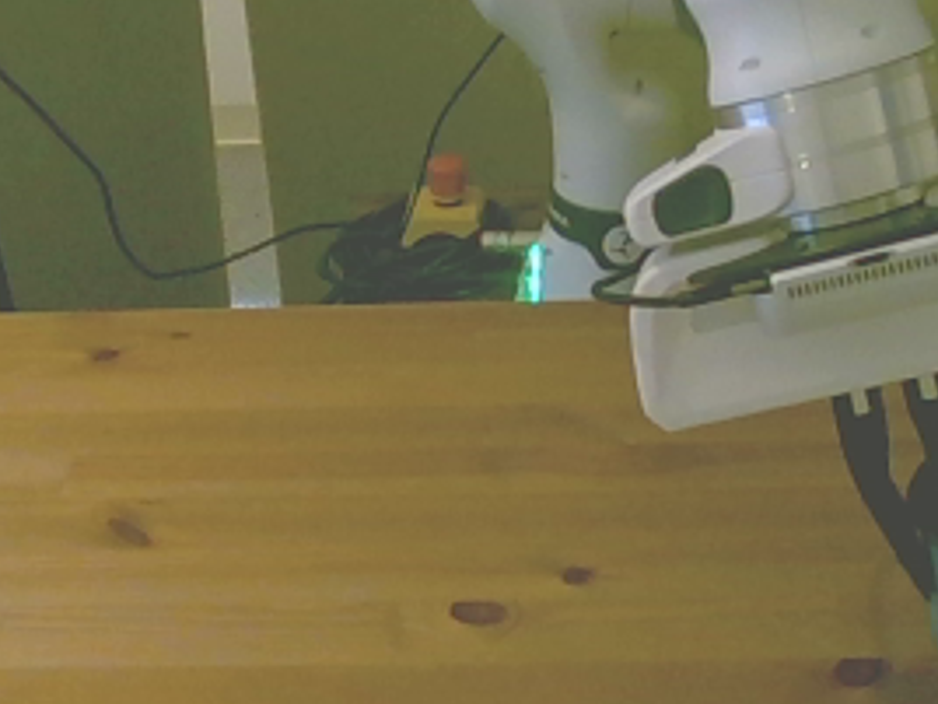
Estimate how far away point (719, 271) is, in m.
0.556
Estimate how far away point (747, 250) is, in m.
0.545
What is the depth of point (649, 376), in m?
0.575
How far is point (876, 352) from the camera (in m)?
0.556
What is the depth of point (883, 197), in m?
0.517
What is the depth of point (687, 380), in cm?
57.5
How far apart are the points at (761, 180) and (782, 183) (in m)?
0.008
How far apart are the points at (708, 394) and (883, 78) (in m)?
0.142
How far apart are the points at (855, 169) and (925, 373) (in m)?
0.099
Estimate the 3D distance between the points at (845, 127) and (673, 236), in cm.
7.6
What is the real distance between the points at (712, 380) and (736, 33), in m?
0.140
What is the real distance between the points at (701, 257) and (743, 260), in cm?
1.7
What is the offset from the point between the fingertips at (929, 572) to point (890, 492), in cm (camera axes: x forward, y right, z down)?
-1.8, -2.3, -3.6
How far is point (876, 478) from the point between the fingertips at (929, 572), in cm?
5.4
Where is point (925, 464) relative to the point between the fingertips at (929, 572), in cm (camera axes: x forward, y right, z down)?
-2.4, -1.1, -4.8
